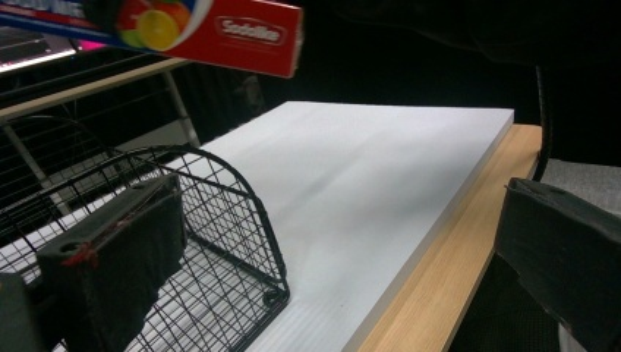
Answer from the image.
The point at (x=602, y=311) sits 6.0 cm from the camera.
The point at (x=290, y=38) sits 23.8 cm from the camera.
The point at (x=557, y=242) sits 6.8 cm from the camera.
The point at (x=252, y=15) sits 23.3 cm from the camera.
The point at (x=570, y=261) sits 6.6 cm from the camera.
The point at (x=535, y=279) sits 7.4 cm from the camera.
